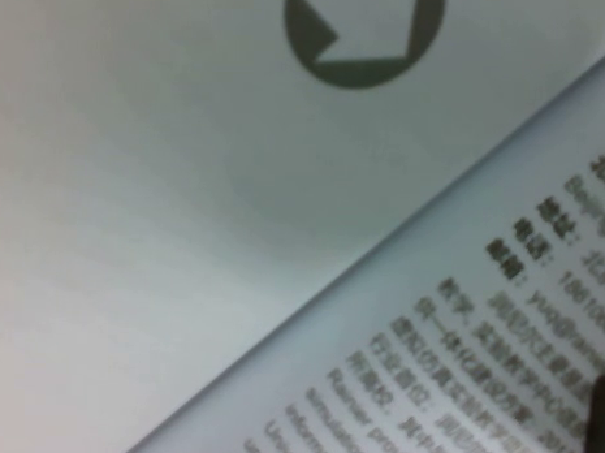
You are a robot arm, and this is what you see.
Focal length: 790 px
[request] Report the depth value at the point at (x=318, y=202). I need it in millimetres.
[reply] Roughly 128 millimetres.
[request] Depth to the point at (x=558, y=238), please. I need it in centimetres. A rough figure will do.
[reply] Somewhere near 12 centimetres.
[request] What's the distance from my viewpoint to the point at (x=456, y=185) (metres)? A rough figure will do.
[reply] 0.12 metres.
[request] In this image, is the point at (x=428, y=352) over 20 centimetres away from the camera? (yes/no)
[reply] no
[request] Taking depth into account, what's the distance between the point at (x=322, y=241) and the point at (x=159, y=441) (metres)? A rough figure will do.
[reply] They're about 0.05 metres apart.
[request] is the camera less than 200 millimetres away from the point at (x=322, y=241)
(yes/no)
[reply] yes
